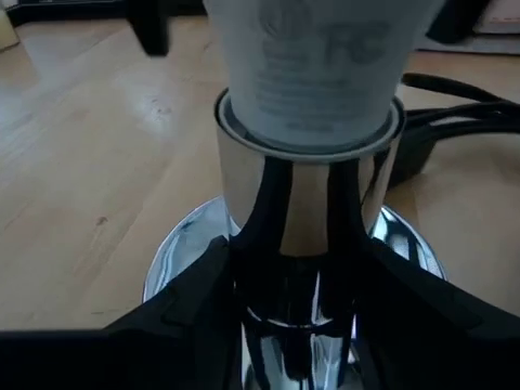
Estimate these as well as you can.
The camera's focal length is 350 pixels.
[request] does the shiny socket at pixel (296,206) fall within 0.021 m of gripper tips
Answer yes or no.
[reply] No
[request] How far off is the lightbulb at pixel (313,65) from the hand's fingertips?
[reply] 6.7 cm
